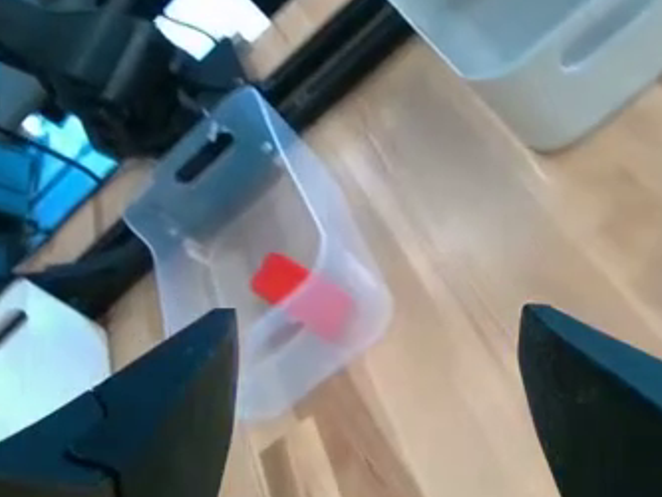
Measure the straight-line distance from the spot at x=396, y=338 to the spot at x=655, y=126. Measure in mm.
roughly 180 mm

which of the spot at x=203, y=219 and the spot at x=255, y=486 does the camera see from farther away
It would be the spot at x=203, y=219.

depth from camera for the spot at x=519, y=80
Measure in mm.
I'd say 311 mm.

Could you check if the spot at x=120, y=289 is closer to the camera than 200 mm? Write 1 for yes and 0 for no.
0

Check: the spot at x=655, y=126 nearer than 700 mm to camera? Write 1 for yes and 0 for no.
1

